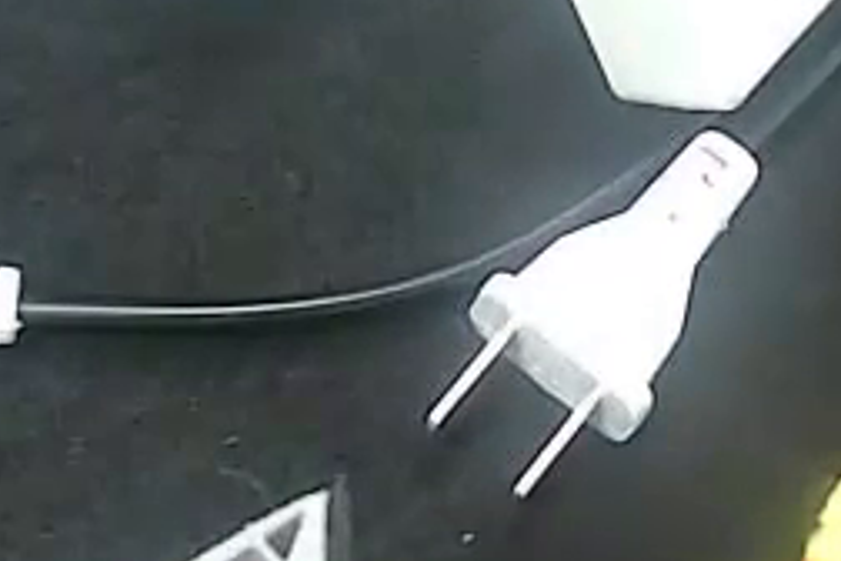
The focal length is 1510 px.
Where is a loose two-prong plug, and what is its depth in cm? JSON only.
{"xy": [582, 328], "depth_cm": 17.3}
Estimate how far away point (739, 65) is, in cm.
18.3
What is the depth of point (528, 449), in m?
0.181
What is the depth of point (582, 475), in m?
0.181
